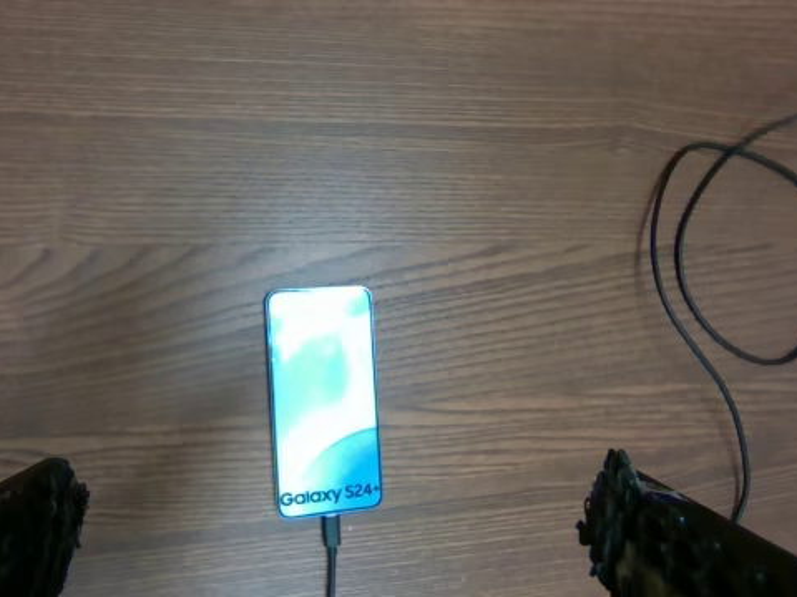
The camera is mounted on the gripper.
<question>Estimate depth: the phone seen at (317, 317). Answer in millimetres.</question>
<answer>Close to 379 millimetres.</answer>
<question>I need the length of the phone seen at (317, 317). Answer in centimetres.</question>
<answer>It's about 15.7 centimetres long.</answer>
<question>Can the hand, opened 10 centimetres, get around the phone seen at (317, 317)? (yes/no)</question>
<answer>Yes.</answer>
